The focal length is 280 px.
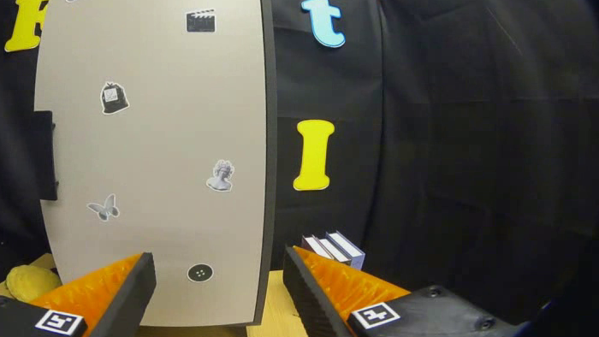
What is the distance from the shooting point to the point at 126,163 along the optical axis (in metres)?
0.266

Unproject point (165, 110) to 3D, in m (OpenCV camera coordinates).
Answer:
(-0.150, -0.073, 0.275)

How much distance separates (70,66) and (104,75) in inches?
2.00

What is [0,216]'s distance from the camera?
52.7 cm

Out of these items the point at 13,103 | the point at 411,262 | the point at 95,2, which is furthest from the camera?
the point at 411,262

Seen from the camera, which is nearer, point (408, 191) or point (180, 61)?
point (180, 61)

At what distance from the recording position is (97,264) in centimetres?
26.9

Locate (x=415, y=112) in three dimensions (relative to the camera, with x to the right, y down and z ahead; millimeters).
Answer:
(455, -213, 959)

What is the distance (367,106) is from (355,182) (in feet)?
1.262

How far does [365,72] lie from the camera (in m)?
1.132

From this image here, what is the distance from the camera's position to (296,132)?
3.552 feet

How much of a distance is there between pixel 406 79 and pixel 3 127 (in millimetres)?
1526

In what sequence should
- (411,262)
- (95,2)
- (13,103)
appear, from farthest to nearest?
(411,262) > (13,103) > (95,2)

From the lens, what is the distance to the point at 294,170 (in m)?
1.127

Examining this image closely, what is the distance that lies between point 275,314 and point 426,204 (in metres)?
0.631

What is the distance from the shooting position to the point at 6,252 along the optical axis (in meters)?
0.544

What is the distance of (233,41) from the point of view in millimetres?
294

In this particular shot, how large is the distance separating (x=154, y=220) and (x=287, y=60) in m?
0.903

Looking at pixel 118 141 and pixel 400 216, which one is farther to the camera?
pixel 400 216

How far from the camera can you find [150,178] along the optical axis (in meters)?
0.281

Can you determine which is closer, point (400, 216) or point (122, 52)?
point (122, 52)

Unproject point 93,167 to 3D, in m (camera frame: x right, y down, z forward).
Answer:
(-0.233, 0.006, 0.250)

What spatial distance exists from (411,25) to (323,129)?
619 mm
